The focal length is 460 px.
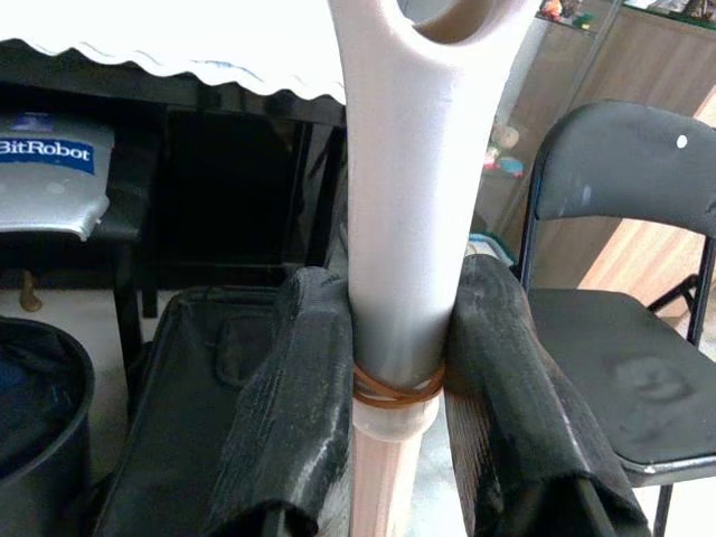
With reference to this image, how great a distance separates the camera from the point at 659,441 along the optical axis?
0.631 metres

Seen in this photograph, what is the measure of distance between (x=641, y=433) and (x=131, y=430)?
0.710 metres

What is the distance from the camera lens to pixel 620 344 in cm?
80.0

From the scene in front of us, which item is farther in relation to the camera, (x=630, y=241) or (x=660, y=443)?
(x=630, y=241)

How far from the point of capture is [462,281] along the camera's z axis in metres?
0.090

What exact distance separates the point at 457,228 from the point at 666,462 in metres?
0.716

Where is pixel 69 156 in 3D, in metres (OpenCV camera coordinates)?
(-0.398, -0.152, 0.621)

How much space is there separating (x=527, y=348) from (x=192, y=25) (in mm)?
594

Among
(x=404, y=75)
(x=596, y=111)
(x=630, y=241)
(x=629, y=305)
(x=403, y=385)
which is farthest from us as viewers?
(x=630, y=241)

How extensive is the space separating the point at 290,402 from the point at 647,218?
88.2 centimetres

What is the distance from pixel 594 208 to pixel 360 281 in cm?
75.9

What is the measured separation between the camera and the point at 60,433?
1.936 ft

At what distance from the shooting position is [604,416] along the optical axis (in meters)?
0.644

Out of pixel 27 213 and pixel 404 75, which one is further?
pixel 27 213

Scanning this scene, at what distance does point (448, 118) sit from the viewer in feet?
0.201

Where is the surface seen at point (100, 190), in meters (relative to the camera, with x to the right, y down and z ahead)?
(-0.355, -0.104, 0.618)

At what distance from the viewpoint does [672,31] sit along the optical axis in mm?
1008

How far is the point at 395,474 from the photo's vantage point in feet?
0.387

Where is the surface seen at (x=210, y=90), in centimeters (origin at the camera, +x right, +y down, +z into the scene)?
(-19.0, -22.5, 57.5)

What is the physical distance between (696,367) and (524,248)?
0.395m

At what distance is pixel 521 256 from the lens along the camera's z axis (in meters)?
0.725

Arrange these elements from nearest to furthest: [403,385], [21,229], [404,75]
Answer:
1. [404,75]
2. [403,385]
3. [21,229]

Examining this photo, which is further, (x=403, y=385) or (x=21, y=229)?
(x=21, y=229)
